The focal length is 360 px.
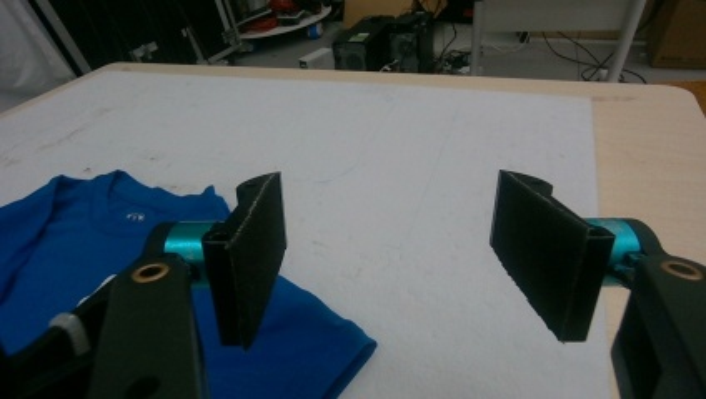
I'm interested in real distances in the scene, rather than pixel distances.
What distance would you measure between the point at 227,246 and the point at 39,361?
34mm

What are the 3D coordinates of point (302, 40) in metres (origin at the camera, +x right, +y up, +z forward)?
(-0.380, 1.199, 2.730)

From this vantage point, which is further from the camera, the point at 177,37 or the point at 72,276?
the point at 177,37

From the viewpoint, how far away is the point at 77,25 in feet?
5.279

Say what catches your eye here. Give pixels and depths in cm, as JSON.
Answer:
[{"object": "shirt", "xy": [74, 225], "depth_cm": 32.3}]

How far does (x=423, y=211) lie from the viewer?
0.911ft

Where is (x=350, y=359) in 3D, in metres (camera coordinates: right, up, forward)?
(-0.001, -0.084, 0.188)

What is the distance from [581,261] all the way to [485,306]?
0.500 ft

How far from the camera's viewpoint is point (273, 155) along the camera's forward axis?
36.9 cm

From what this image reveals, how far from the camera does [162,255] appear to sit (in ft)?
0.253

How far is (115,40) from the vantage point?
1.760 meters

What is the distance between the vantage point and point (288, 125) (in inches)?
16.29

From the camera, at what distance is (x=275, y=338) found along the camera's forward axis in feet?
0.689

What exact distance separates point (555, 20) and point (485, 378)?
170.2cm

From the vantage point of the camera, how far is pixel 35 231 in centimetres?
32.2

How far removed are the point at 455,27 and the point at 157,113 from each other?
2258mm

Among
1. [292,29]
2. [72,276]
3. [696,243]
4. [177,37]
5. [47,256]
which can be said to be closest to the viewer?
[696,243]

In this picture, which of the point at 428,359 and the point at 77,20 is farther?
the point at 77,20
